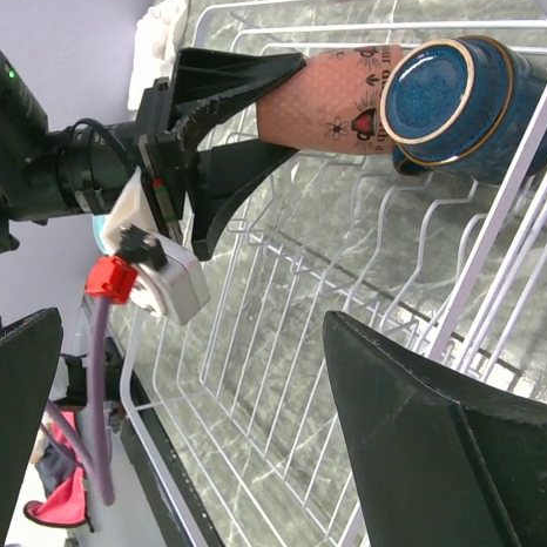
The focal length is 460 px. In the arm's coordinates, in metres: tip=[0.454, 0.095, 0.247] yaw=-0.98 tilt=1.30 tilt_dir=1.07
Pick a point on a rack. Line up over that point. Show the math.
Rack: at (451, 264)
Where the gripper would land: (540, 325)
Gap right in the image ≈ -0.050 m
Gap up in the image ≈ 0.042 m
Image right, in the arm's axes = (cos(yaw), sin(yaw)) = (cos(-0.98), sin(-0.98)) = (0.557, -0.830)
Image up, in the arm's axes = (-sin(yaw), cos(yaw)) = (0.830, 0.557)
Move = gap right × image right + gap up × image up = -0.050 × (0.557, -0.830) + 0.042 × (0.830, 0.557) = (0.007, 0.065) m
Goal = tip + move = (0.454, 0.095) + (0.007, 0.065) = (0.461, 0.160) m
Distance to move = √(0.007² + 0.065²) = 0.065 m
Lined up already (within 0.02 m)? 0.065 ≥ 0.02, so no
